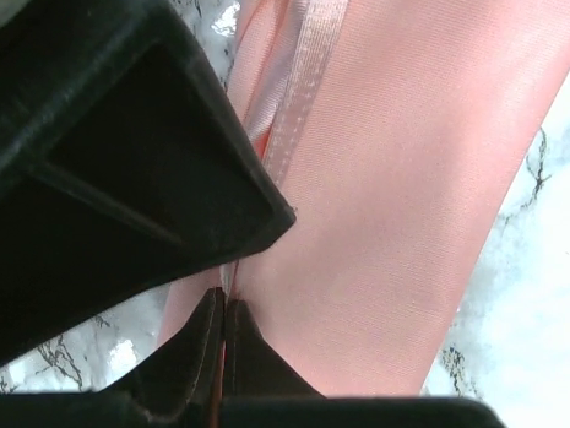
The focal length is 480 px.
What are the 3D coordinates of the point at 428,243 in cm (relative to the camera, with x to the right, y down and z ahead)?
(4.2, 0.9, 14.5)

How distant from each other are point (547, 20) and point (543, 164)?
0.126 feet

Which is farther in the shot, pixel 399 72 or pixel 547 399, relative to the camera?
pixel 547 399

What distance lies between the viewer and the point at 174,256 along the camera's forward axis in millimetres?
97

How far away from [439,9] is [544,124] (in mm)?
44

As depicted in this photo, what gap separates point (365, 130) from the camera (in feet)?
0.45

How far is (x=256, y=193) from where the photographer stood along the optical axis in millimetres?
103

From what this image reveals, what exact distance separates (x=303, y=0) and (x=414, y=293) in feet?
0.29

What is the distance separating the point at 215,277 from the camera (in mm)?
147

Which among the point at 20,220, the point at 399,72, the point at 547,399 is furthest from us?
the point at 547,399

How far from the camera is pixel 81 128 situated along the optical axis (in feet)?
0.22

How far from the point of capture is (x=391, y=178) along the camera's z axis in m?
0.14

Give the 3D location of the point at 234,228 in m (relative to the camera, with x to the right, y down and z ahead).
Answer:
(-0.011, 0.003, 0.105)

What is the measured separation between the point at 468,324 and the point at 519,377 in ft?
0.09

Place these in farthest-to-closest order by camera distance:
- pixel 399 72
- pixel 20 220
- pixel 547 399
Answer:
pixel 547 399
pixel 399 72
pixel 20 220

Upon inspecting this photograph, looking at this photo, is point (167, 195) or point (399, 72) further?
point (399, 72)

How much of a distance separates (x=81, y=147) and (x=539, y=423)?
0.559 ft

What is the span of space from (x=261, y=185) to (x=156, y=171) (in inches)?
1.03

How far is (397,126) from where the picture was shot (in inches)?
5.43

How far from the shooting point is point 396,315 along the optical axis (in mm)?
150

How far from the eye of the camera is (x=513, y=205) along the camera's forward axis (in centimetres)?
14.6

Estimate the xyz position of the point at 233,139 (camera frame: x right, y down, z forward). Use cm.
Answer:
(-0.9, -1.3, 8.3)

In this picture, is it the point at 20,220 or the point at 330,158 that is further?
the point at 330,158
